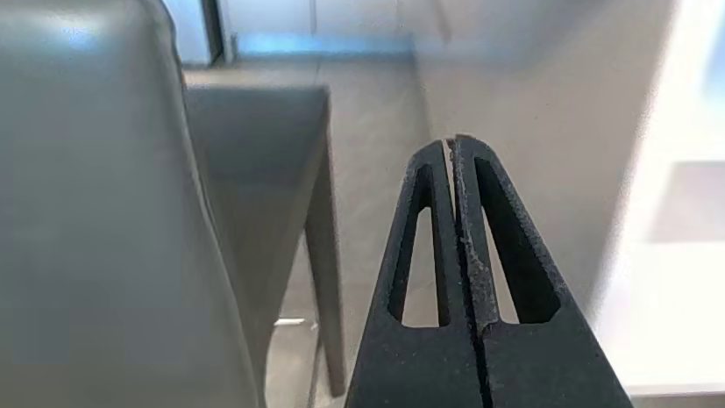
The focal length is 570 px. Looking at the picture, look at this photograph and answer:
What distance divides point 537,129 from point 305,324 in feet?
2.407

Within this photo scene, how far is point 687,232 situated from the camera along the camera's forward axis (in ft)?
1.954

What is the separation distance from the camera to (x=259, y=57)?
7.047ft

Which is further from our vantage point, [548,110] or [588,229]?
[548,110]

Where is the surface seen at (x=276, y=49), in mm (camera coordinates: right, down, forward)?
(-327, -602, 2201)

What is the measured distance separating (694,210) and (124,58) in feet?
2.085

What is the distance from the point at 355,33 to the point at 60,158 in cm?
201.8

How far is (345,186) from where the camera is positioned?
150.5 cm

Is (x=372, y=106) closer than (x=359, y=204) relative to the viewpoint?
No

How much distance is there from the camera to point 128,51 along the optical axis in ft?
0.685

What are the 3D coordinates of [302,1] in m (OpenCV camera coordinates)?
(-0.218, -0.749, 2.070)

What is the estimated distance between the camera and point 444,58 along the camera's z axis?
1.207 m

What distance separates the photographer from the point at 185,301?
278 millimetres

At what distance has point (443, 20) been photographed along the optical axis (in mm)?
1222

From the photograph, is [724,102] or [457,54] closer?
[724,102]

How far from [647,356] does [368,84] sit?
1633 millimetres

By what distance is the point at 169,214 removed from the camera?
0.822 ft
